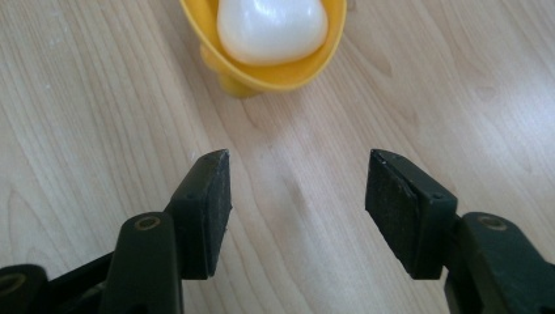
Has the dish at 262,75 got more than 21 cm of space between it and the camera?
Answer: No.
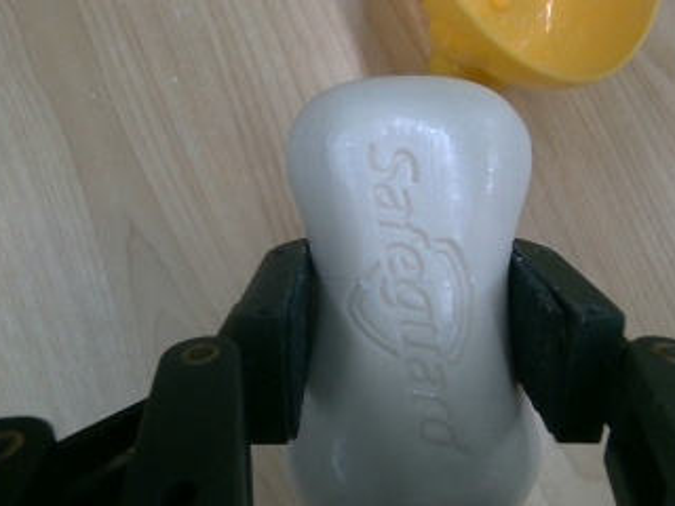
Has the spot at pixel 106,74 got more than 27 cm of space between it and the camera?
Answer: No.
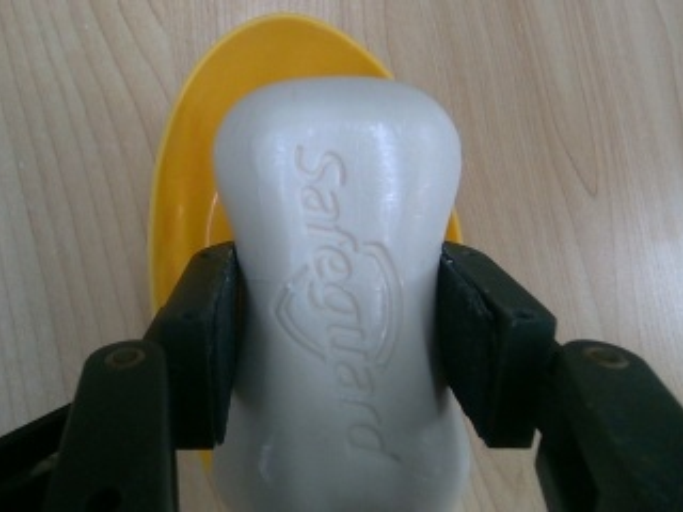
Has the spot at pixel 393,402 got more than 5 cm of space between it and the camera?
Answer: Yes.
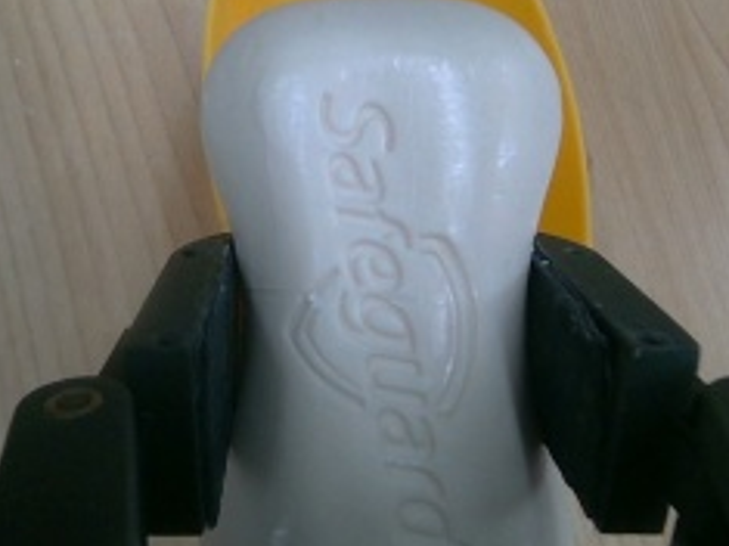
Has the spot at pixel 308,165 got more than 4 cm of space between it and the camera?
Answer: Yes.
